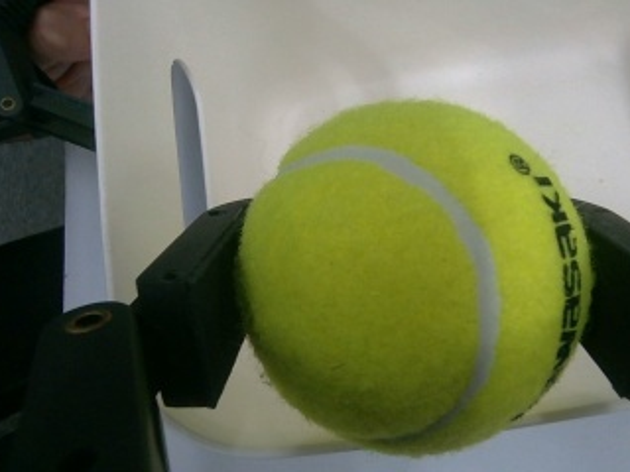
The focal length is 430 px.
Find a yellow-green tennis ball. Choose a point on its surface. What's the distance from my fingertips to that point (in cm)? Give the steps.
Where the fingertips would meet: pixel (405, 260), depth ~ 11.2 cm
Yellow-green tennis ball: pixel (416, 274), depth ~ 5.6 cm
Forward = object depth - fingertip depth = 5.6 - 11.2 = -5.6 cm
Right of the fingertips ~ -0.3 cm
Down from the fingertips ~ -0.1 cm
Distance = sqrt(forward**2 + right**2 + down**2) = sqrt((-5.6)**2 + (-0.3)**2 + (-0.1)**2) = 5.6 cm
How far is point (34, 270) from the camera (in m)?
0.39
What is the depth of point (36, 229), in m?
1.03
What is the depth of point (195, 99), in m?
0.17
